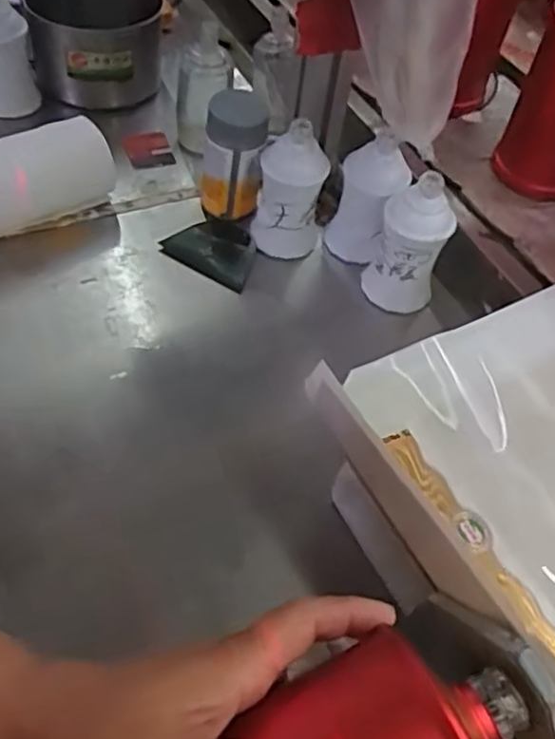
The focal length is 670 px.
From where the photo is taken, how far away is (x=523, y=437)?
43.7 cm

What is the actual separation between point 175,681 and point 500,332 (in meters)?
0.312

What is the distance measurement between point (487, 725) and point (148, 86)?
25.02 inches

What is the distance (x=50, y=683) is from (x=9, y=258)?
391 mm

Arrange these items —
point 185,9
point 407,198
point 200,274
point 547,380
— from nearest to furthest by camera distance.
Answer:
point 547,380, point 407,198, point 200,274, point 185,9

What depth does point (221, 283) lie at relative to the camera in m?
0.561

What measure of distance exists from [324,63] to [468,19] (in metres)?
0.174

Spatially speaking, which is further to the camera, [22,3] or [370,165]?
[22,3]

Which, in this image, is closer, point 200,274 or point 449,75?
point 449,75

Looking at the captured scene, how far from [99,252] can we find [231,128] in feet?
0.512

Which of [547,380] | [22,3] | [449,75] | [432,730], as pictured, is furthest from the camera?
[22,3]

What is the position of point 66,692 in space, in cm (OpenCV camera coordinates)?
(-7.8, 11.8, 26.0)

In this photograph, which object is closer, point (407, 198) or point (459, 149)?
point (407, 198)

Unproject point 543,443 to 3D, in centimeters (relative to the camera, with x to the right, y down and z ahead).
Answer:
(16.8, 4.5, 43.5)

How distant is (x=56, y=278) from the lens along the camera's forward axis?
1.806ft

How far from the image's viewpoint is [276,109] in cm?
63.2

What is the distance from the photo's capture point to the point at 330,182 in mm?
627

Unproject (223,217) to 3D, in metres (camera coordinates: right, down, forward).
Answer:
(-0.049, -0.140, 0.604)

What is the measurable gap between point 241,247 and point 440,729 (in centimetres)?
41.0

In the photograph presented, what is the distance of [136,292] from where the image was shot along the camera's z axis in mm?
545

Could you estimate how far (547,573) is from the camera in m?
0.391

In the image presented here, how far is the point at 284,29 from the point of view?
605 mm

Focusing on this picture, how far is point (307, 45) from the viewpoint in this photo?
1.663 feet
